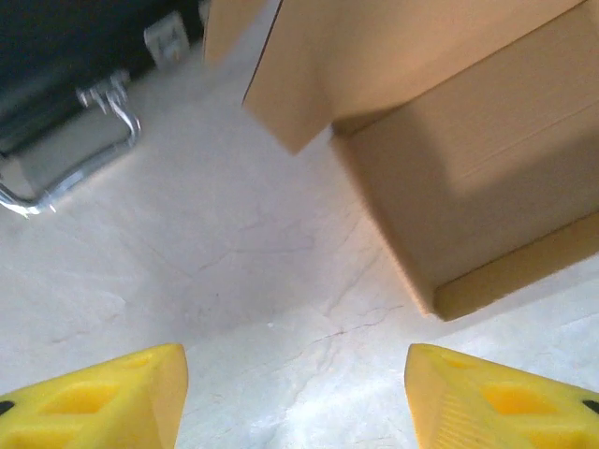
Which way should the box located at 459,103 slide to get closer to the centre of the photo, right or left? Return JSON.
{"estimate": "left"}
Suppose someone pokes the metal handle located at 109,94 so it slides left in the picture; does it go toward the centre or away from the centre of the frame? Return JSON.
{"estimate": "away from the centre"}
